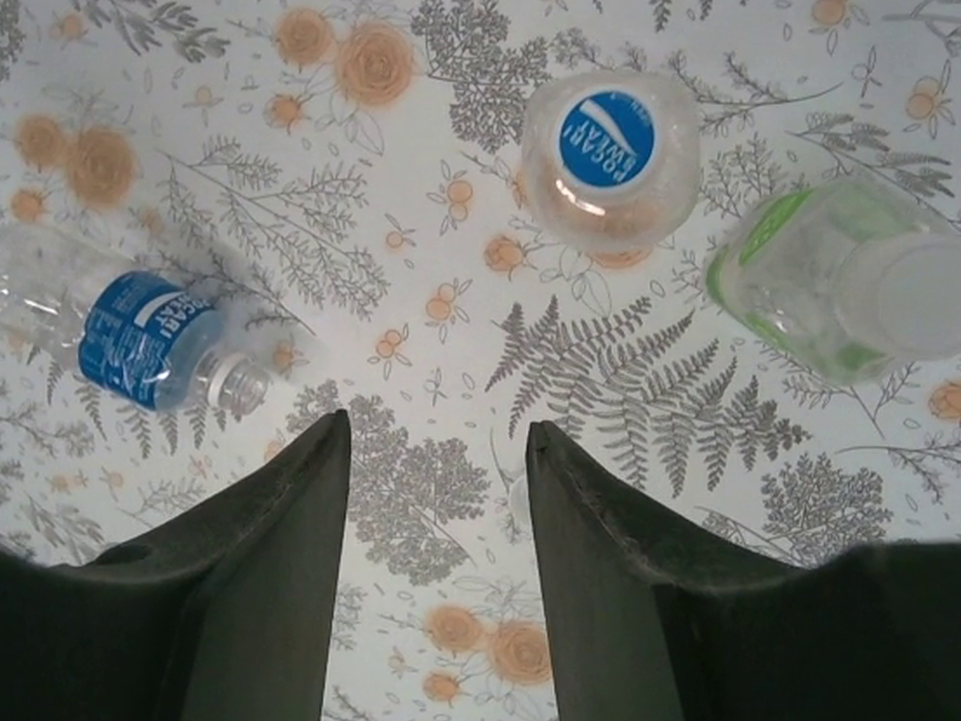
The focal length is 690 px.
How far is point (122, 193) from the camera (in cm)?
39.1
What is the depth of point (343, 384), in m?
0.379
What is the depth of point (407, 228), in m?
0.357
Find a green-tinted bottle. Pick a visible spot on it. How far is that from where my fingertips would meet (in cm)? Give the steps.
Where the fingertips would meet: pixel (438, 432), depth ≈ 14.9 cm
Green-tinted bottle: pixel (852, 278), depth ≈ 18.0 cm
Forward = object depth - fingertip depth = 18.0 - 14.9 = 3.1 cm
Right of the fingertips ≈ 10.9 cm
Down from the fingertips ≈ -3.7 cm
Straight-line distance = sqrt(forward^2 + right^2 + down^2) = sqrt(3.1^2 + 10.9^2 + (-3.7)^2) = 11.9 cm
